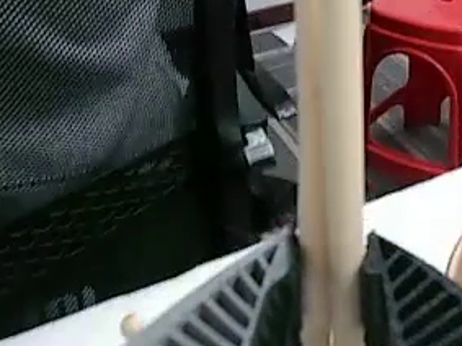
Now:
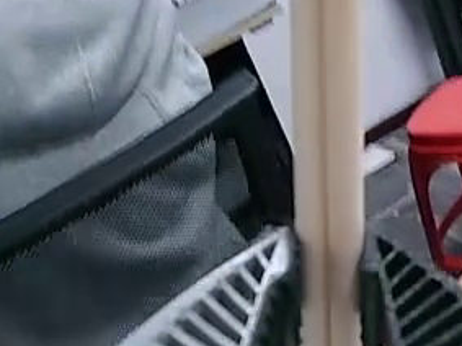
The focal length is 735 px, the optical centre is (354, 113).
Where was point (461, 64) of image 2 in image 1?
out of view
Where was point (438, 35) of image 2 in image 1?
out of view
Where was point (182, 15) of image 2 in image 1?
out of view
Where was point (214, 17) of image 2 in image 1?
out of view
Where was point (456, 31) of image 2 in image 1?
out of view
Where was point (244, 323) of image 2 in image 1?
on the gripper
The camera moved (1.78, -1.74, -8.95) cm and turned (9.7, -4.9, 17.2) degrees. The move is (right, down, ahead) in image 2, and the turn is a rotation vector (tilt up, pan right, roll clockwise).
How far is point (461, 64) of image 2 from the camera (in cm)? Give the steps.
In image 1: out of view, so can't triangulate
Depth by eye ≈ 222.2 cm
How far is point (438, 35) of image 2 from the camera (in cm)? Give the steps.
In image 1: out of view, so can't triangulate
Depth by eye ≈ 222.5 cm
